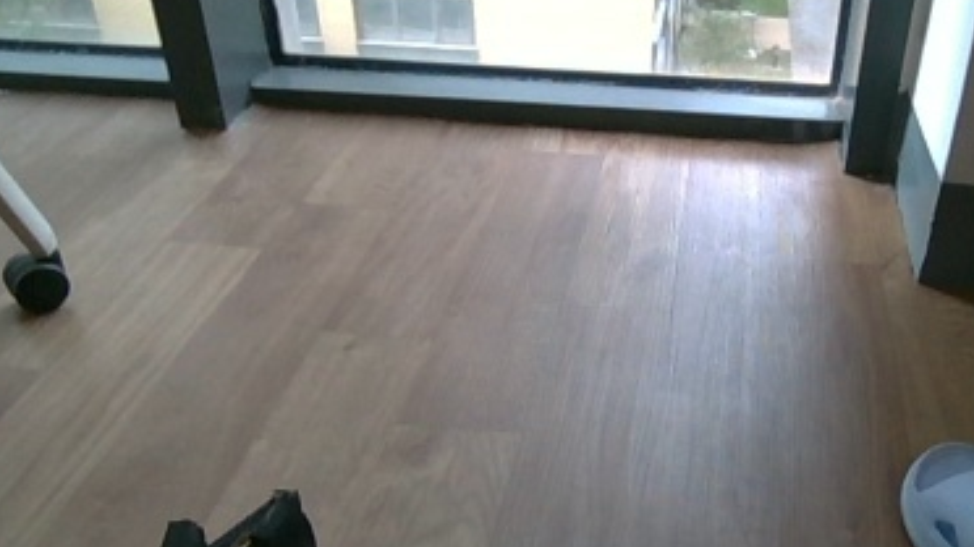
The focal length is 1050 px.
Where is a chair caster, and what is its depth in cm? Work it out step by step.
Location: (35, 281)
Opposite edges: (26, 254), (48, 313)
Apparent size = sqrt((48 - 26)^2 + (313 - 254)^2) = 63 px
True size: about 6.3 cm
Depth = focal length * true size / apparent size = 1050 * 6.3 / 63 = 105.0 cm
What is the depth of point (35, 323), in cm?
105.6
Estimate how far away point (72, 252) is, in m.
1.19
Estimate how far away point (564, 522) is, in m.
0.82
